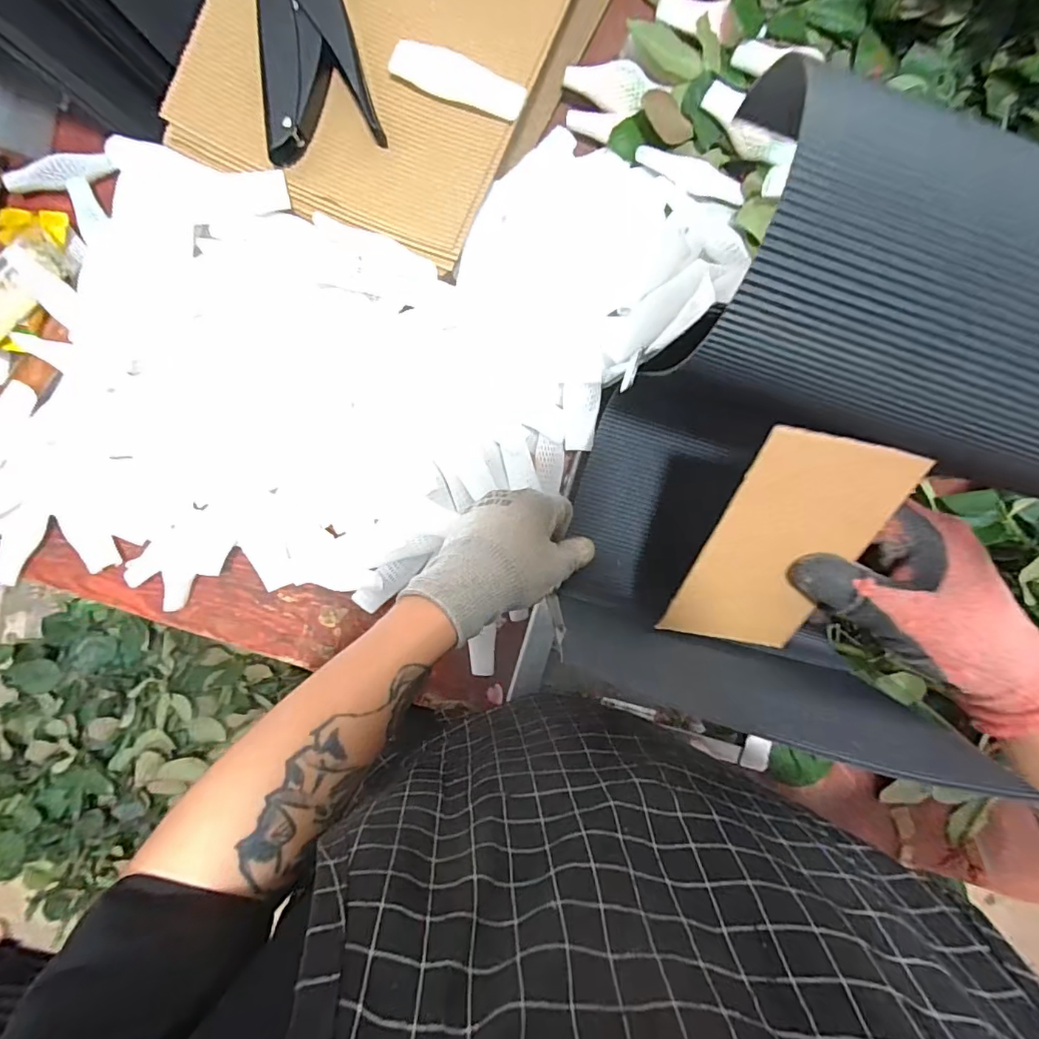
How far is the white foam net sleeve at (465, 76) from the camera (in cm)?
34.7
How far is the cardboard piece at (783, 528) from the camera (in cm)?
27.9
